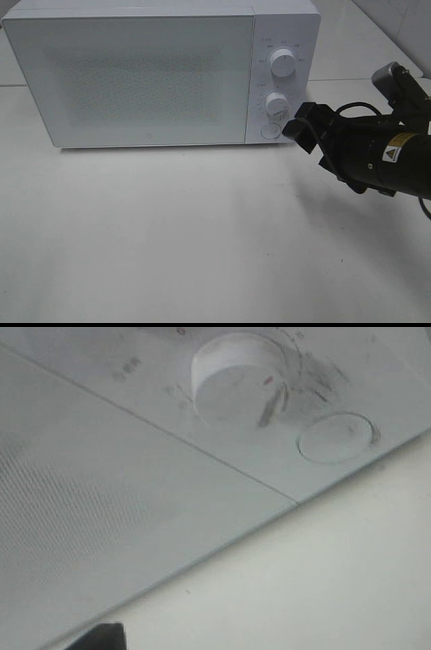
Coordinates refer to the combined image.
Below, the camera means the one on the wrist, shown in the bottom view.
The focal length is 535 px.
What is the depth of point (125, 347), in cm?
19.4
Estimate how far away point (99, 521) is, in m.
0.289
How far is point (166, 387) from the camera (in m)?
0.212
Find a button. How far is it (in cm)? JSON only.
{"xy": [337, 437], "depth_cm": 25.0}
